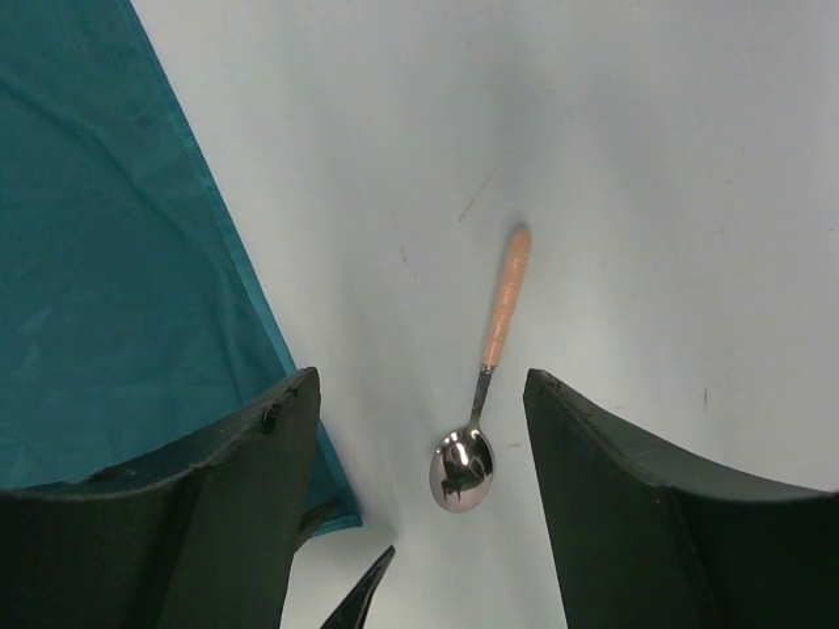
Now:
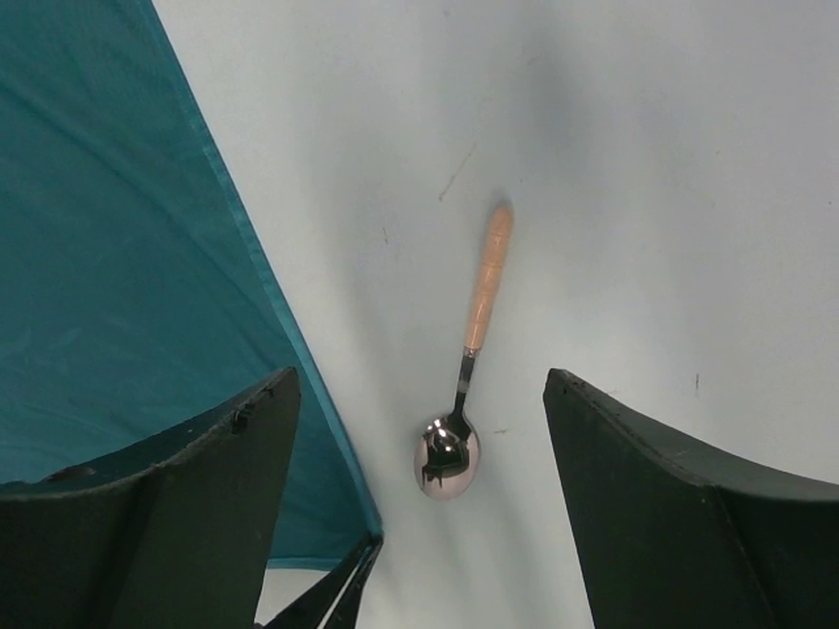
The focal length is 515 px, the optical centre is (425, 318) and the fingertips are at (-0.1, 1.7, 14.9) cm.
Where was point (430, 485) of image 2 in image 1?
[449, 499]
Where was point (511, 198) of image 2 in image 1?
[530, 222]
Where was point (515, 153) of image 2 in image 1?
[534, 179]
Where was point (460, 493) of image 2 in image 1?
[475, 505]
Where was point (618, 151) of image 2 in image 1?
[631, 179]
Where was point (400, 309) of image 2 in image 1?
[417, 326]
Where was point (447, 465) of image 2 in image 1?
[464, 479]
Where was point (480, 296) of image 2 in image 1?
[498, 314]
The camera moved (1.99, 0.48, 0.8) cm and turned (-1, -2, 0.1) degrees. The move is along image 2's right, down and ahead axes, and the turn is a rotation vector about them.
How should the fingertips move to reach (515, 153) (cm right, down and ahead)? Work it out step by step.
In image 1: (534, 179)
Lens distortion: small
With the camera's turn undone = (534, 179) rotated by (1, 2, -0.1) degrees = (553, 168)
Disparity in x = 553 - 515 = 38 px
Pixels from centre = 553 - 425 = 128 px
Depth = (focal length · move right - pixels from centre · move ahead) / disparity = (515 · 1.99 - 128 · 0.8) / 38 = (1024.85 - 102.4) / 38 = 922.45 / 38 = 24.3 cm
Right of the camera = (x - centre x) · depth / focal length = (515 - 425) · 24.3 / 515 = 4.2 cm
Down from the camera = (y - centre y) · depth / focal length = (153 - 318) · 24.3 / 515 = -7.8 cm
From the fingertips = (right, down, depth) - fingertips = (4.2, -7.8, 24.3) - (-0.1, 1.7, 14.9) = (4.3, -9.5, 9.4) cm
Between the fingers? no
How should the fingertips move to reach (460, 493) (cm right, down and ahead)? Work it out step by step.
In image 1: (475, 505)
Lens distortion: small
With the camera's turn undone = (475, 505) rotated by (1, 2, -0.1) degrees = (493, 496)
Disparity in x = 493 - 460 = 33 px
Pixels from centre = 493 - 425 = 68 px
Depth = (focal length · move right - pixels from centre · move ahead) / disparity = (515 · 1.99 - 68 · 0.8) / 33 = (1024.85 - 54.4) / 33 = 970.45 / 33 = 29.4 cm
Right of the camera = (x - centre x) · depth / focal length = (460 - 425) · 29.4 / 515 = 2.0 cm
Down from the camera = (y - centre y) · depth / focal length = (493 - 318) · 29.4 / 515 = 10.0 cm
From the fingertips = (right, down, depth) - fingertips = (2.0, 10.0, 29.4) - (-0.1, 1.7, 14.9) = (2.1, 8.3, 14.5) cm
Between the fingers? no
